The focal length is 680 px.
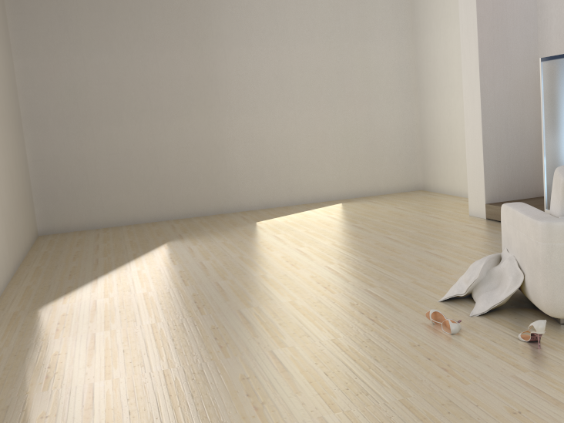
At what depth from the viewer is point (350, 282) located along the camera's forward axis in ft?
16.2

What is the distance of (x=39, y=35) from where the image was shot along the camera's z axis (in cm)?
864

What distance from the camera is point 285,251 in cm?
633

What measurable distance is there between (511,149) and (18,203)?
5.22m

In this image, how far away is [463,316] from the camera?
3878mm

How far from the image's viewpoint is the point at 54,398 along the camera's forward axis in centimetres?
326

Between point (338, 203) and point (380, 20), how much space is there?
8.87ft

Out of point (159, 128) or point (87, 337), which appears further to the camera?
point (159, 128)

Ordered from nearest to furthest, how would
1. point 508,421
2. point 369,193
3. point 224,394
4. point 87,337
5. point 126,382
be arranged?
1. point 508,421
2. point 224,394
3. point 126,382
4. point 87,337
5. point 369,193

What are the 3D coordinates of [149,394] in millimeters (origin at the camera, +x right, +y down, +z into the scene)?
(-611, 846, 3181)

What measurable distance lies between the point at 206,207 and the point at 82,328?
505 cm

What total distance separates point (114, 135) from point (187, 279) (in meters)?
4.02

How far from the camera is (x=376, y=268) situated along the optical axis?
5293 mm

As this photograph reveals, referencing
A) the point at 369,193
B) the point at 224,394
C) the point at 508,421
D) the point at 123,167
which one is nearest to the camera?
the point at 508,421

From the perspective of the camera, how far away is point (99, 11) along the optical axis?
879cm

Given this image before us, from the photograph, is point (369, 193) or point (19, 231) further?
point (369, 193)

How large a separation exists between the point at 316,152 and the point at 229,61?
68.4 inches

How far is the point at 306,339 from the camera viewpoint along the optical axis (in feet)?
12.3

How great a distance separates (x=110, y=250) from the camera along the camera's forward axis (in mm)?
7302

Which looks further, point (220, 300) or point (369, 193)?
point (369, 193)

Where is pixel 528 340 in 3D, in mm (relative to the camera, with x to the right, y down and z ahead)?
(1233, 648, 3351)

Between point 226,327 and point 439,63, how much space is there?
245 inches

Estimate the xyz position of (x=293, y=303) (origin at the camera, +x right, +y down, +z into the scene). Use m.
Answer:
(0.08, 0.61, 4.52)
